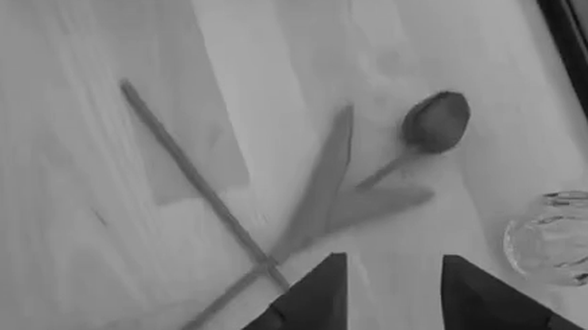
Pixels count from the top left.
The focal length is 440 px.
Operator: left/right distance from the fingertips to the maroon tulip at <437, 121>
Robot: Right: 1.5 inches.
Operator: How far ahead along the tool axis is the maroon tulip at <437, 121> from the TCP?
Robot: 6.5 inches.
